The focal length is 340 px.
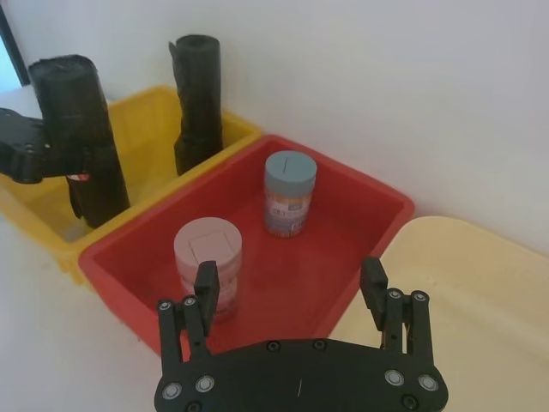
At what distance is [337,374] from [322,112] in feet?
0.949

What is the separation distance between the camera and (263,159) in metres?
0.385

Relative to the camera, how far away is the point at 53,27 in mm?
591

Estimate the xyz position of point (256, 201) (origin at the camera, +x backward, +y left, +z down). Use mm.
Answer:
(-399, 22, -5)

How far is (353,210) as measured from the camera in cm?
35.7

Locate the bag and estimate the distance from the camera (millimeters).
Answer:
(78, 138), 275 millimeters

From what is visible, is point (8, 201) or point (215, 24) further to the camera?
point (215, 24)

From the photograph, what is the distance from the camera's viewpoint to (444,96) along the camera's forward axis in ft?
0.890

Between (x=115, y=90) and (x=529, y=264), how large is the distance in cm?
61.8

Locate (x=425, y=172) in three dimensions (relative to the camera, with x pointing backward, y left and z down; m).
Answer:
(-0.315, -0.140, -0.032)

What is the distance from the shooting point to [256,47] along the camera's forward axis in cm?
35.7

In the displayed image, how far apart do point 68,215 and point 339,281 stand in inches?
11.70

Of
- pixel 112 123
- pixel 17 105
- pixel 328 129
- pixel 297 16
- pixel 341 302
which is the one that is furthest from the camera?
pixel 17 105

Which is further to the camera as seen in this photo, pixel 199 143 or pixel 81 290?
pixel 199 143

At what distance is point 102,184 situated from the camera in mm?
315

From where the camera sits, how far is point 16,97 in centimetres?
54.1

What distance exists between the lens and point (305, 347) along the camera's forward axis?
0.375 ft

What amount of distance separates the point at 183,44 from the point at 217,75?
0.138ft
